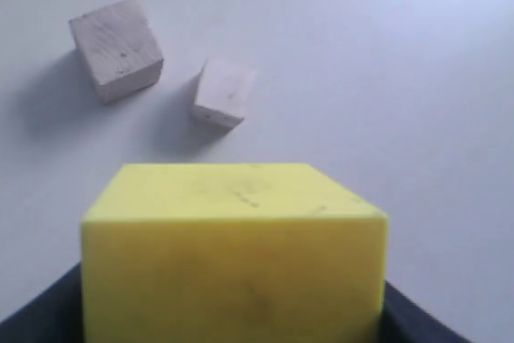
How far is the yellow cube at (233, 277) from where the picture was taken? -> 8.8 centimetres
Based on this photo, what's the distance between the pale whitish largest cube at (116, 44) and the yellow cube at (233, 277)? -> 25.8 centimetres
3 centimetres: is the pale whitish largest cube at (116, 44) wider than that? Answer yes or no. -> yes
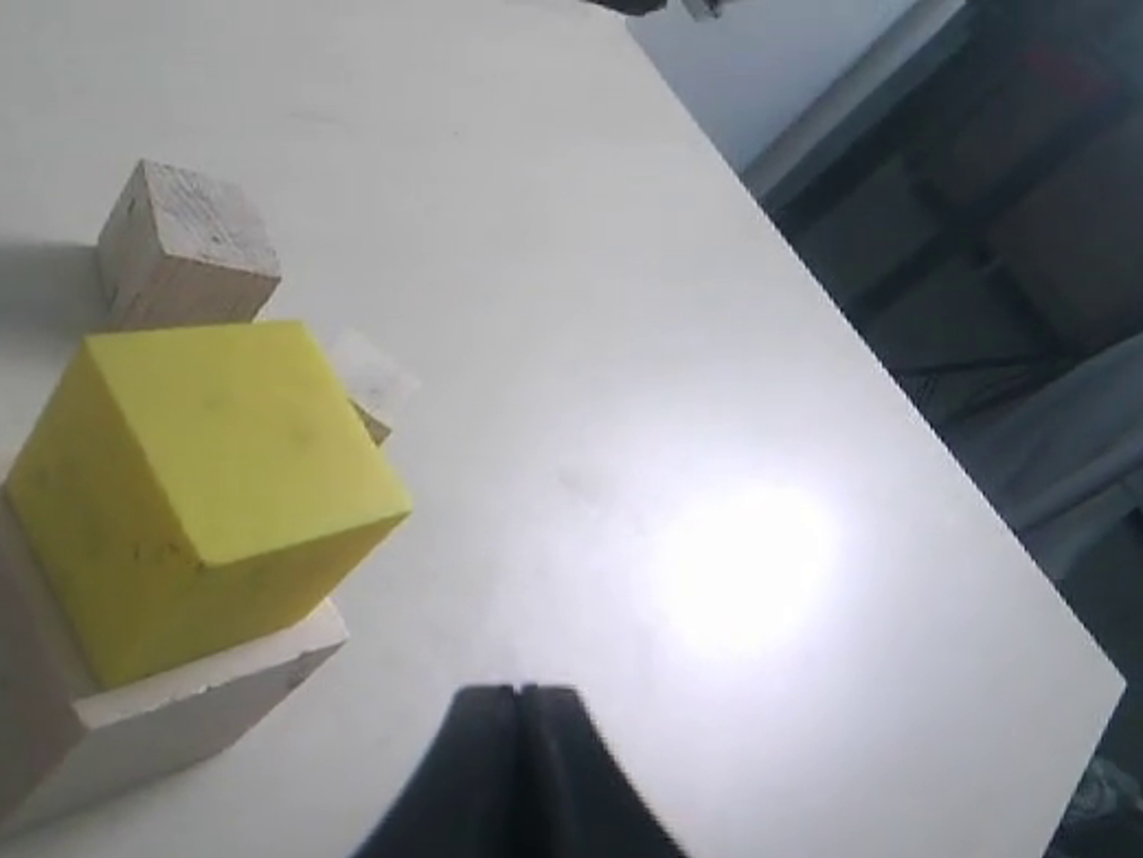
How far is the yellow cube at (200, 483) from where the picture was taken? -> 23.1 centimetres
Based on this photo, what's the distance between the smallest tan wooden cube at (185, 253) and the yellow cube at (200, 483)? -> 19.7 centimetres
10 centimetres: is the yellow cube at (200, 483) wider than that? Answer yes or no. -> no
